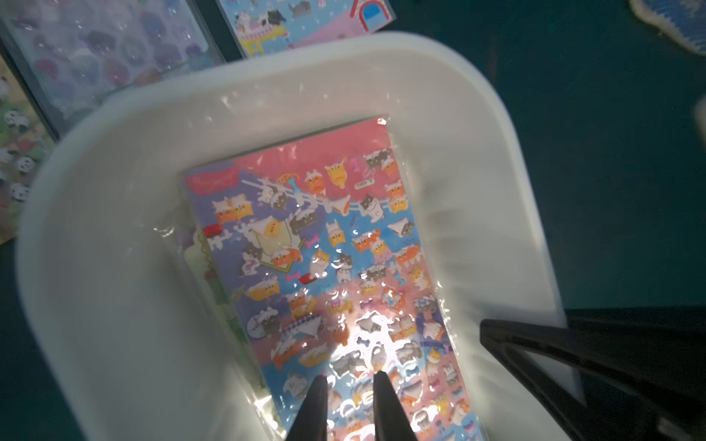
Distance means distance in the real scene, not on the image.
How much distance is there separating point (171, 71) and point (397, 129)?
0.134m

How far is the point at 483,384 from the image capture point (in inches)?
6.15

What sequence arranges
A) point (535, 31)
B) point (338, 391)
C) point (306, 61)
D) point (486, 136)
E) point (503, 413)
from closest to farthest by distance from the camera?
point (306, 61) < point (486, 136) < point (338, 391) < point (503, 413) < point (535, 31)

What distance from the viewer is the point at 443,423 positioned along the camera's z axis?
13.8 cm

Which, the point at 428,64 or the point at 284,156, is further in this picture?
the point at 284,156

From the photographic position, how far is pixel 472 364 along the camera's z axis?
160 millimetres

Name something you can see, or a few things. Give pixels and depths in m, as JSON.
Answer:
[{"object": "top sheet", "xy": [324, 248], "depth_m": 0.115}]

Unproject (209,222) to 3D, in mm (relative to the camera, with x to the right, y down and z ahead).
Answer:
(-58, -3, 101)

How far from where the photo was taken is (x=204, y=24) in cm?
14.6

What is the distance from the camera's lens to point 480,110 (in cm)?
9.5

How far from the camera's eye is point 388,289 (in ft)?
0.409

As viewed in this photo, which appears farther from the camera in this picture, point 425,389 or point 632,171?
point 632,171

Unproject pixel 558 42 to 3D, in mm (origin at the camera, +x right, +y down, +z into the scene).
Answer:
(165, -141, 195)

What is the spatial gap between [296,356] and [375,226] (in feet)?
0.223

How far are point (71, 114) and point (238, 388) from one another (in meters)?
0.165

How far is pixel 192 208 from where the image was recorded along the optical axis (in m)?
0.100

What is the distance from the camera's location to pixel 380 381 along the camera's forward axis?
84 millimetres

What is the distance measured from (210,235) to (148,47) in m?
0.121
